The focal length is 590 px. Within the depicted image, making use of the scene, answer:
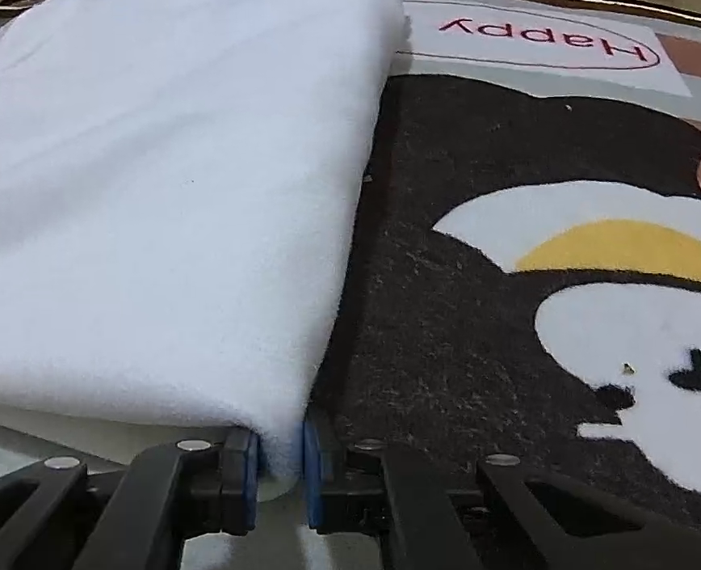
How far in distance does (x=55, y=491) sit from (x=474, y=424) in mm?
127

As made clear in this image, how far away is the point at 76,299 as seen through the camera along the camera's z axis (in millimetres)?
153

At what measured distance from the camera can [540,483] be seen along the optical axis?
0.086 m

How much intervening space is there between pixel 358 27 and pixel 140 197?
0.143 metres

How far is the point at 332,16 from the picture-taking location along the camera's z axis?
0.269m

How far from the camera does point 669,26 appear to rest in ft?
1.275

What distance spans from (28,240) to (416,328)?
0.135 m

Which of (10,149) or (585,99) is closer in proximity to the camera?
(10,149)

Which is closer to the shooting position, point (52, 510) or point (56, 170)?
point (52, 510)

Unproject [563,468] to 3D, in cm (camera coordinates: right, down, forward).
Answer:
(6.3, 5.2, 16.2)

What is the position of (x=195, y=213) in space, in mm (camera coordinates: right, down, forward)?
(-44, -20, 168)

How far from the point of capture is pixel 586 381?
0.182 meters

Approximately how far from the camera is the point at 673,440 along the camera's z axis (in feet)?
0.539

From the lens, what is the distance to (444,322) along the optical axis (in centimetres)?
20.0

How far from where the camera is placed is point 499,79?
1.033ft

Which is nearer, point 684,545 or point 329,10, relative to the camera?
point 684,545

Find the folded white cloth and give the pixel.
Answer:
(120, 177)

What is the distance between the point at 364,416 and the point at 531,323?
6.7 centimetres
